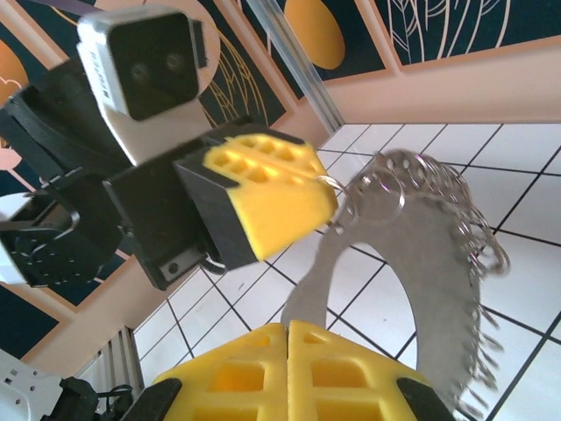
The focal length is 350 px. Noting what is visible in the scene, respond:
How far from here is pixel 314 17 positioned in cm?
71.6

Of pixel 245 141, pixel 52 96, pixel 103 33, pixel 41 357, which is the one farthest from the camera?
pixel 41 357

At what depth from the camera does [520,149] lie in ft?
1.59

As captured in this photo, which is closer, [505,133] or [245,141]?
[245,141]

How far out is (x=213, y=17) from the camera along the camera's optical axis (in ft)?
2.44

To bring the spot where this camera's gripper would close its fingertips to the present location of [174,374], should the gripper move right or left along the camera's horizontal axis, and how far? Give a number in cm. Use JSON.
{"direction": "left", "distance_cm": 2.2}

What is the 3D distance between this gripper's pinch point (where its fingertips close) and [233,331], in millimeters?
502

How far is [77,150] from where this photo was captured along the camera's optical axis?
212 millimetres

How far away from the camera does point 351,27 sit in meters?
0.66

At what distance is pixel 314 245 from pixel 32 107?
0.47 m

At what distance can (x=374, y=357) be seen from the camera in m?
0.07

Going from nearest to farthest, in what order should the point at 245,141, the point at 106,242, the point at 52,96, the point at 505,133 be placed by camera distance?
the point at 245,141, the point at 52,96, the point at 106,242, the point at 505,133

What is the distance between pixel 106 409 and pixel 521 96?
31.98 inches

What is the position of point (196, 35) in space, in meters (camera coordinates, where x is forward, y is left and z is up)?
(0.168, 0.041, 0.087)

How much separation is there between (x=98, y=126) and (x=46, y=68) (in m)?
0.56

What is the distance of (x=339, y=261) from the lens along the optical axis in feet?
1.75

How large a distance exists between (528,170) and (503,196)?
0.163 feet

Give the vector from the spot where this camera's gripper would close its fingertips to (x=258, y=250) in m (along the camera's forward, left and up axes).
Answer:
(0.051, 0.011, 0.019)

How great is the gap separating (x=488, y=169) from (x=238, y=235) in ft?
1.55

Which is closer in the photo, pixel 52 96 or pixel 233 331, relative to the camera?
pixel 52 96

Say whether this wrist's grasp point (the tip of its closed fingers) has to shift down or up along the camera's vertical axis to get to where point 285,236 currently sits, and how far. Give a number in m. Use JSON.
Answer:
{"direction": "up", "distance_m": 0.025}

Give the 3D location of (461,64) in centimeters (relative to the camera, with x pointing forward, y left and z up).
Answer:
(55.0, -29.0, 24.0)

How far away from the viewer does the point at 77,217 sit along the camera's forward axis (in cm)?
24.0

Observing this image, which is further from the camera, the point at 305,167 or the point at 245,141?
the point at 245,141

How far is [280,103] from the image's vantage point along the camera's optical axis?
0.86 m

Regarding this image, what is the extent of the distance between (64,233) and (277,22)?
0.72m

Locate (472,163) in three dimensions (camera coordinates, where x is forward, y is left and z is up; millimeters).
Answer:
(520, -290, 76)
